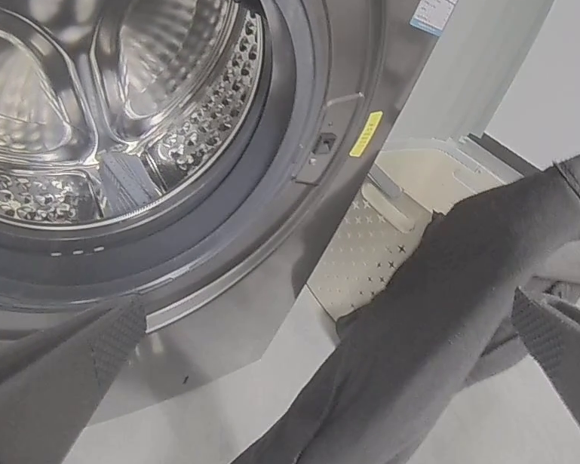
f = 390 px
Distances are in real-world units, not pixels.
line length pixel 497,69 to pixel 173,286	2.14 m.
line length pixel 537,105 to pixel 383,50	2.32 m.
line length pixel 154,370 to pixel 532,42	2.54 m.
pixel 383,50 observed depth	0.31 m.
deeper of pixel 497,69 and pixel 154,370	Pixel 497,69.
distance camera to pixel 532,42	1.94 m.
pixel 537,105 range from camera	2.04 m.
